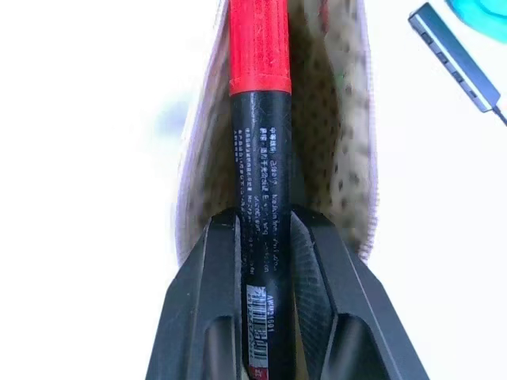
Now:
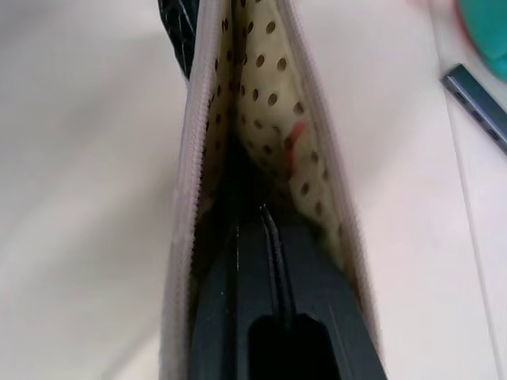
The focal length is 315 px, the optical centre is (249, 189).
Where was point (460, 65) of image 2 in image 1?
[426, 3]
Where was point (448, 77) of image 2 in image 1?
[415, 15]
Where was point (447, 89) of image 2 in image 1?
[412, 32]
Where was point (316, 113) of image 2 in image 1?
moved
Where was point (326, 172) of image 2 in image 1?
moved
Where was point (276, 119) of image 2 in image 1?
moved
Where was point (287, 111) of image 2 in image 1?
moved
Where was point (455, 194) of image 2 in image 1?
[422, 137]
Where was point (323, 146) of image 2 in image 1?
moved
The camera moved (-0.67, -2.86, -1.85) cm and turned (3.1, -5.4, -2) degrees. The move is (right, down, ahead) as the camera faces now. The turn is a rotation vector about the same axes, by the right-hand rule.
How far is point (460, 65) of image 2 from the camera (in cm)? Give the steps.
In image 1: (426, 3)
Lens distortion: small
Without the rotation = (426, 3) rotated by (-3.1, 5.4, 2) degrees = (468, 22)
Disparity in y = 22 − 65 = -43 px
Pixels from centre = 22 − 189 = -167 px
Depth = (focal length × move down − pixels from centre × move ahead) ÷ disparity = (315 × (-2.86) − (-167) × (-1.85)) ÷ (-43) = (-900.9 − 308.95) ÷ (-43) = -1209.85 ÷ (-43) = 28.1 cm
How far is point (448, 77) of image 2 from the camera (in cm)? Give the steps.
In image 1: (415, 15)
Lens distortion: small
Without the rotation = (415, 15) rotated by (-3.1, 5.4, 2) degrees = (456, 34)
Disparity in y = 34 − 77 = -43 px
Pixels from centre = 34 − 189 = -155 px
Depth = (focal length × move down − pixels from centre × move ahead) ÷ disparity = (315 × (-2.86) − (-155) × (-1.85)) ÷ (-43) = (-900.9 − 286.75) ÷ (-43) = -1187.65 ÷ (-43) = 27.6 cm
